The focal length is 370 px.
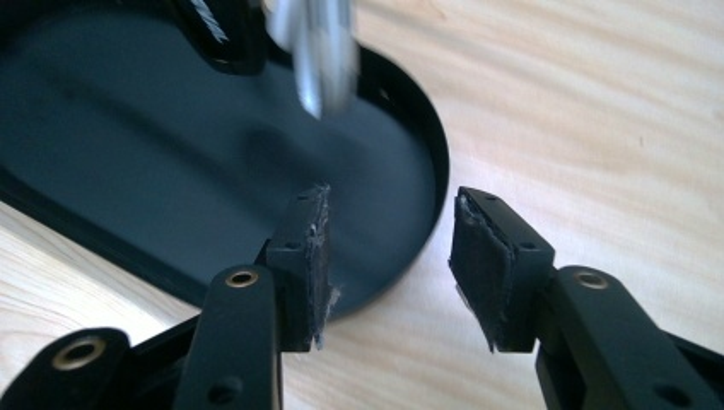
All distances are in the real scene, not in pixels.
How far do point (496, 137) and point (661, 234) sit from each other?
9.9cm

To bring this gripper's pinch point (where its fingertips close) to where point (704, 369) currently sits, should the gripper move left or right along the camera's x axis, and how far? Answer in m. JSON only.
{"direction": "right", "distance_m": 0.045}

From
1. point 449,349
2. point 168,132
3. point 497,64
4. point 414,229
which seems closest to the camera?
point 449,349

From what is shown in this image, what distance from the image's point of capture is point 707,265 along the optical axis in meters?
0.186

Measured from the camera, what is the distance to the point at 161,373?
6.2 centimetres

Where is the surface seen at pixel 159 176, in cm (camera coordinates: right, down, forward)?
(-11.1, -1.5, 20.3)

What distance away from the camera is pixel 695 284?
0.183m

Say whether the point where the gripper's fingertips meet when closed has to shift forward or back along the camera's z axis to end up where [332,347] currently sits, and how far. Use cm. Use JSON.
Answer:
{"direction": "forward", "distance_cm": 5.9}

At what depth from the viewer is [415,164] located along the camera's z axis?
0.206 meters

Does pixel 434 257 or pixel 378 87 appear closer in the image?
pixel 434 257

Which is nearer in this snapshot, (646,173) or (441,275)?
(441,275)

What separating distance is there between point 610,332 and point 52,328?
223 millimetres

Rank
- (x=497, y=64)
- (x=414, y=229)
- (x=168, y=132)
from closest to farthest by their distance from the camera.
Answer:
(x=414, y=229)
(x=168, y=132)
(x=497, y=64)

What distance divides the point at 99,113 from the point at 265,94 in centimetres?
9.9

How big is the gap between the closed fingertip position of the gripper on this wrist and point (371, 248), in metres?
0.077

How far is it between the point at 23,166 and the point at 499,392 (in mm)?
275

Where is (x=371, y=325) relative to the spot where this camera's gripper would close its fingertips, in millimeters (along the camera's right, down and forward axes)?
(-4, 50, 63)

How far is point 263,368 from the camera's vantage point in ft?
0.166

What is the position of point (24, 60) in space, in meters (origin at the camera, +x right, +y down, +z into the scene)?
(-0.213, -0.091, 0.234)

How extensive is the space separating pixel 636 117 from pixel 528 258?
21.0 centimetres

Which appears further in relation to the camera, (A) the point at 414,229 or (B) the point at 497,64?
(B) the point at 497,64

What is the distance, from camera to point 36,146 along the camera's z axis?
211mm

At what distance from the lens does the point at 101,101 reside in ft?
0.728

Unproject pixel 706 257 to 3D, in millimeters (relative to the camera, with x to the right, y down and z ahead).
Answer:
(176, 27, 188)

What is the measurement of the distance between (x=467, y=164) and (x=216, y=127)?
14.5 centimetres

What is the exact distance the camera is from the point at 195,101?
0.221 meters

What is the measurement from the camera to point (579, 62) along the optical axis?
23.7 cm
